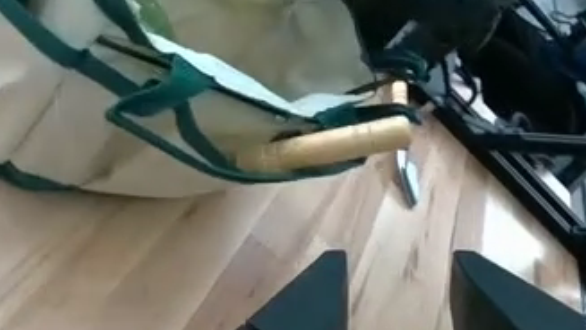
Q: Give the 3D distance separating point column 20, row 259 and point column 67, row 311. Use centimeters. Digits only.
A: 3.5
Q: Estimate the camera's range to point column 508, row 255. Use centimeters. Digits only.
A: 65.5
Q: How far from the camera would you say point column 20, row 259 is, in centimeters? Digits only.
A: 30.3
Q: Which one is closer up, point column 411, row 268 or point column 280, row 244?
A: point column 280, row 244
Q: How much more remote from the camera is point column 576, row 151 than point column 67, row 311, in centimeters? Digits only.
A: 41.1
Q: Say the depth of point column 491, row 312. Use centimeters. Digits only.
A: 7.7
